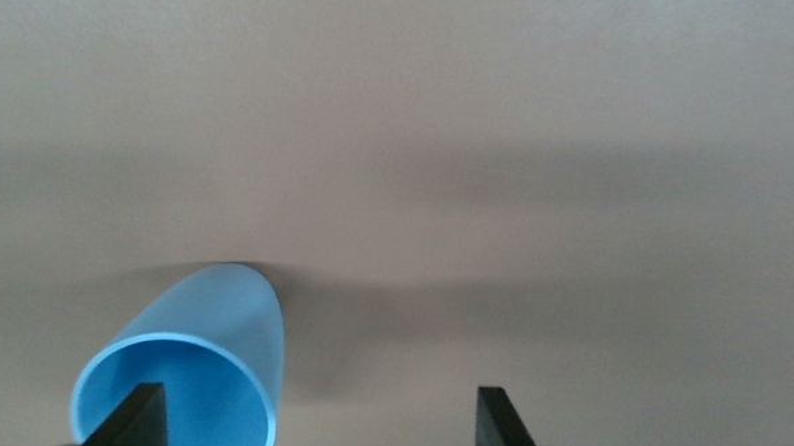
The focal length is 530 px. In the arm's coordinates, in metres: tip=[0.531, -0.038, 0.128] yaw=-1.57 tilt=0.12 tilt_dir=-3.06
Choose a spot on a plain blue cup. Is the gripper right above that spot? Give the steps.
Plain blue cup: at (208, 340)
Where the gripper would land: (336, 255)
Error right in the picture ~ -0.046 m
Error up in the picture ~ 0.001 m
Picture right, in the arm's axes = (cos(yaw), sin(yaw)) = (cos(-1.57), sin(-1.57)) = (0.001, -1.000)
Picture up, in the arm's axes = (-sin(yaw), cos(yaw)) = (1.000, 0.001)
Move = error right * picture right + error up * picture up = -0.046 * (0.001, -1.000) + 0.001 * (1.000, 0.001) = (0.001, 0.046) m
Target = tip + move = (0.531, -0.038) + (0.001, 0.046) = (0.532, 0.008) m
Distance to move = sqrt(0.001**2 + 0.046**2) = 0.046 m
Lined up (within 0.02 m)? 0.046 >= 0.02, so no
